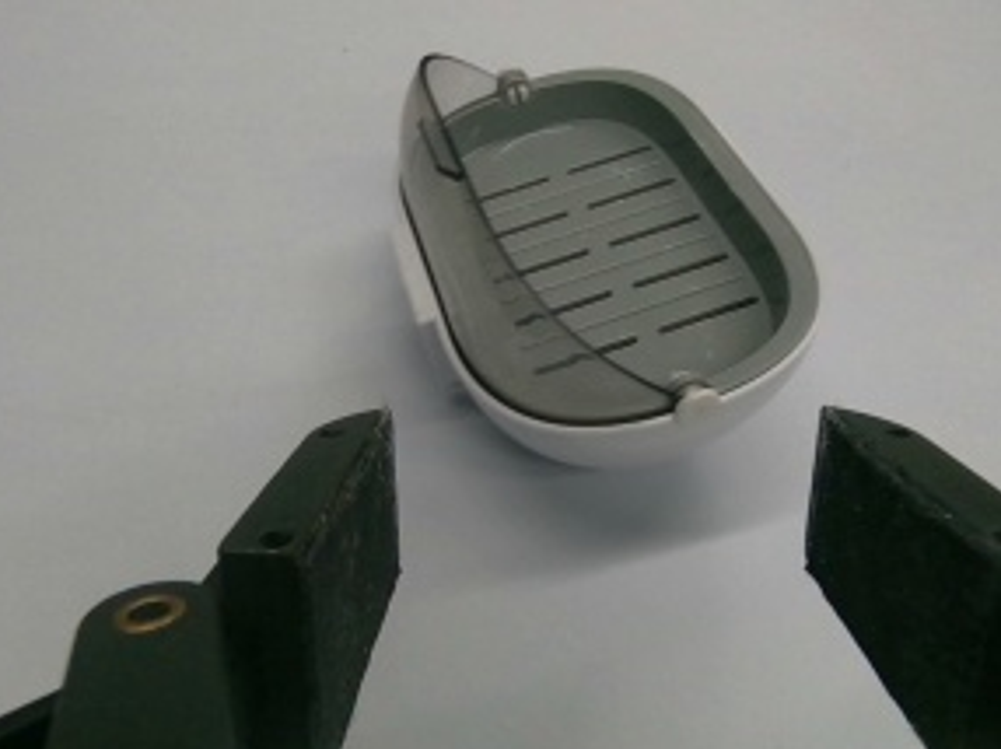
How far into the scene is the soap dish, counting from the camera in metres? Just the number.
0.20

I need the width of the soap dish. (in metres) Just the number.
0.10

